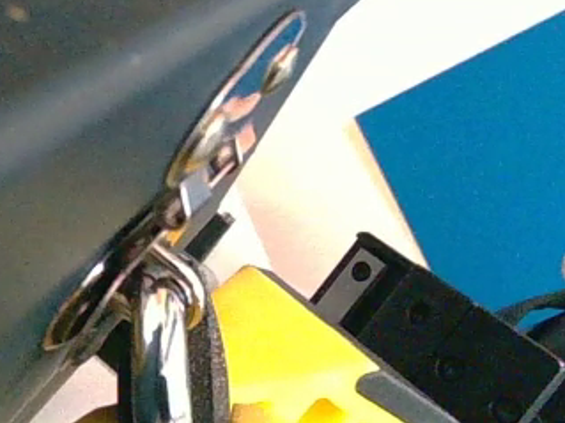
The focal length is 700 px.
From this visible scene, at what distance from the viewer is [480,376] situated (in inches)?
6.87

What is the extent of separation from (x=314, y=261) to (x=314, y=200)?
2.41 inches

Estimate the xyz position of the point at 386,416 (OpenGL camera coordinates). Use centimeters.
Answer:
(1.9, -3.8, -13.5)

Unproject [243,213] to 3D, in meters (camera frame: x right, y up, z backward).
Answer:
(-0.039, -0.002, -0.668)

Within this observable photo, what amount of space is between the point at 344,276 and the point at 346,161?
1.700 feet

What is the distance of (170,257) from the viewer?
0.078m

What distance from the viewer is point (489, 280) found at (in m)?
0.685

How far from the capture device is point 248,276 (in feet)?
0.455

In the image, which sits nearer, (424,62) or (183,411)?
(183,411)

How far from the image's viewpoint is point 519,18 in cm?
69.3

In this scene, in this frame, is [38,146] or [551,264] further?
[551,264]

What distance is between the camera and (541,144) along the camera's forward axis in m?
0.683

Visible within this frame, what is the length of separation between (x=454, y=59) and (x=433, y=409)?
0.607m

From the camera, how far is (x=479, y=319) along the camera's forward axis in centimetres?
18.1

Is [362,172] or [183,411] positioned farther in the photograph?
[362,172]

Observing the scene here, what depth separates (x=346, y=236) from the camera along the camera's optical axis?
28.15 inches

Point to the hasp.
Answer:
(227, 123)

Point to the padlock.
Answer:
[169, 397]

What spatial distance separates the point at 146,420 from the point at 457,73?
26.65 inches
